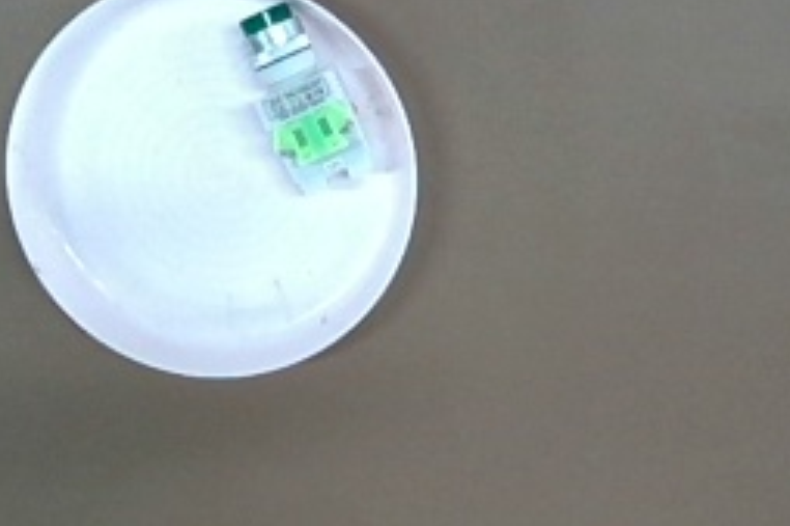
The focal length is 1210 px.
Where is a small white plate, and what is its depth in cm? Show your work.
Location: (163, 219)
Edges: (7, 174), (415, 174)
Apparent size = 415 - 7 = 408 px
Physical size ≈ 18.4 cm
Depth = focal length * physical size / apparent size = 1210 * 18.4 / 408 = 54.6 cm
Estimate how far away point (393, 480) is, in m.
0.583
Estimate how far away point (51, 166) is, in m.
0.552
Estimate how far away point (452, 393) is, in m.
0.575
